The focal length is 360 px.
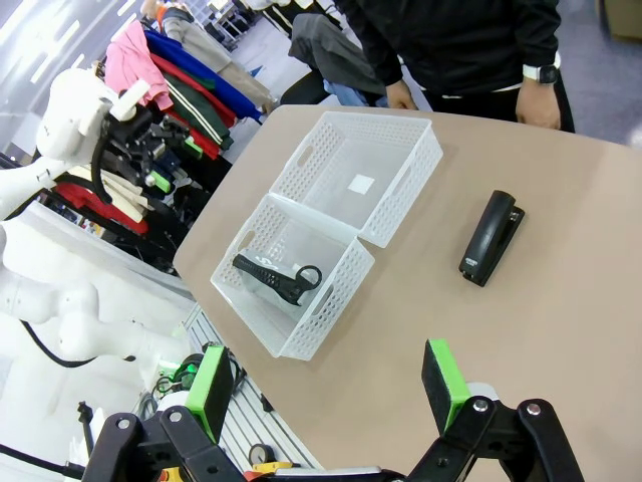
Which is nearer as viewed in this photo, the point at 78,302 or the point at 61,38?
the point at 78,302

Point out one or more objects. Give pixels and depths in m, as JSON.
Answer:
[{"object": "stapler", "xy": [491, 237], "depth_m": 0.414}]

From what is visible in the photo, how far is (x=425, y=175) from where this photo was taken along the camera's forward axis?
564mm

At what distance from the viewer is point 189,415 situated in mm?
93

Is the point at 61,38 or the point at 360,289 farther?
the point at 61,38

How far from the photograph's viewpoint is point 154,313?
6.705 feet

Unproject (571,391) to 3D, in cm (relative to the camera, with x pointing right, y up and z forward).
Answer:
(26.9, -15.4, 30.5)

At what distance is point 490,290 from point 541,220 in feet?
0.385

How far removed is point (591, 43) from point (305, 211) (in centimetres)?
208.9

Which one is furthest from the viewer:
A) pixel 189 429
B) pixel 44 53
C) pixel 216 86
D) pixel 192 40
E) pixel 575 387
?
pixel 44 53

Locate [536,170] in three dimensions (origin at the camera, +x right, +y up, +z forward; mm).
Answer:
(306, 110, 449)

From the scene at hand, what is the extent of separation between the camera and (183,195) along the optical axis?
11.582ft

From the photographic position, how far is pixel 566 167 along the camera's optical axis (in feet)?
1.372

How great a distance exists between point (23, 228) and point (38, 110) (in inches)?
133.73

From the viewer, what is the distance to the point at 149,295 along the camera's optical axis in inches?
78.82

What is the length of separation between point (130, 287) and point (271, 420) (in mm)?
1550

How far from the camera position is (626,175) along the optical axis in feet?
1.151

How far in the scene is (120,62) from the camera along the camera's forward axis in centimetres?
155.1
